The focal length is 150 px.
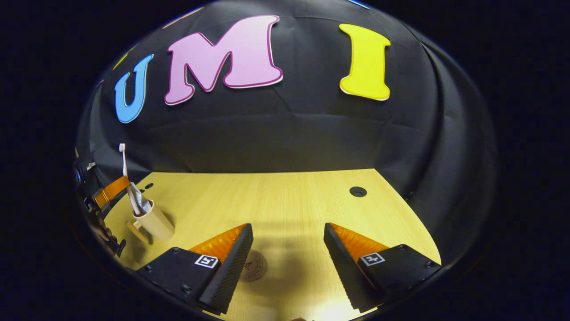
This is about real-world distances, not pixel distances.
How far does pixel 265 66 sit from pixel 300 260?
1.593 ft

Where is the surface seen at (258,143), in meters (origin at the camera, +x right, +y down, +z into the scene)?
(-0.082, -0.071, 0.427)

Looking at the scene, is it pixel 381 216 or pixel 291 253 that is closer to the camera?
pixel 291 253

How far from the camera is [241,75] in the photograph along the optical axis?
0.283m

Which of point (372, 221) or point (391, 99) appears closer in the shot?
point (372, 221)

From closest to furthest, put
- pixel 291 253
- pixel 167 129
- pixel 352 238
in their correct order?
pixel 352 238
pixel 291 253
pixel 167 129

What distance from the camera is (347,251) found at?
8.3 centimetres

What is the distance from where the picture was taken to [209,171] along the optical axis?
1.666ft

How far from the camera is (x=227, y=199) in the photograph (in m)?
0.387

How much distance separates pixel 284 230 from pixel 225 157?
0.331m

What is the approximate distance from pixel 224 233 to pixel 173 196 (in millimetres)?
429

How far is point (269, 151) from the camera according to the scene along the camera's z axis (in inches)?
17.61

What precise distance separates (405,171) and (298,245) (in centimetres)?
52.0

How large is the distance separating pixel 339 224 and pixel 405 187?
0.418 metres

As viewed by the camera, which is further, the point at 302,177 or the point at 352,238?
the point at 302,177

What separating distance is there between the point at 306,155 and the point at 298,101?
0.196 metres

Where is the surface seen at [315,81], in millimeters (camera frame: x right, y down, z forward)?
(76, -242, 307)

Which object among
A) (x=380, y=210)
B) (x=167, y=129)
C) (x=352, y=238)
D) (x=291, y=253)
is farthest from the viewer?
(x=167, y=129)

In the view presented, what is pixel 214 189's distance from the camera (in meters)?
0.435

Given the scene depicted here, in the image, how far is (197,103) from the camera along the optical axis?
32.2 centimetres

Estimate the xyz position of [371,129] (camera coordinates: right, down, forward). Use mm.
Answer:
(272, -124, 386)

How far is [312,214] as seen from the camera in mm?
321

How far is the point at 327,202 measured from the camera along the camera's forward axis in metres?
0.354
